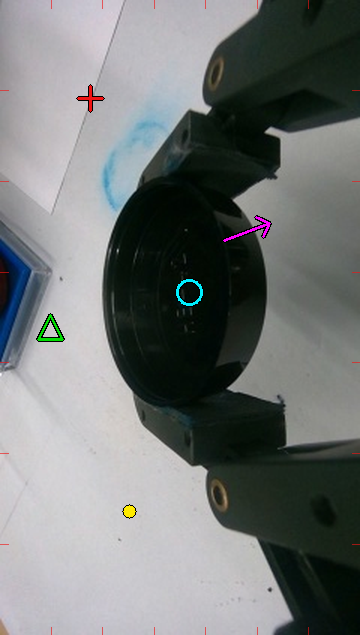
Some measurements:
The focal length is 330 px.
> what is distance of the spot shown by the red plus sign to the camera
0.176 metres
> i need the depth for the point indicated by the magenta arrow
0.132 metres
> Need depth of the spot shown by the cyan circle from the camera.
0.102 metres
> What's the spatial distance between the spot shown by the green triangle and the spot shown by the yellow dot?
0.124 metres
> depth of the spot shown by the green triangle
0.214 metres
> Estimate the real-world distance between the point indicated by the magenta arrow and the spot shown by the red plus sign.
0.126 metres
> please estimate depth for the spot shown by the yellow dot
0.191 metres
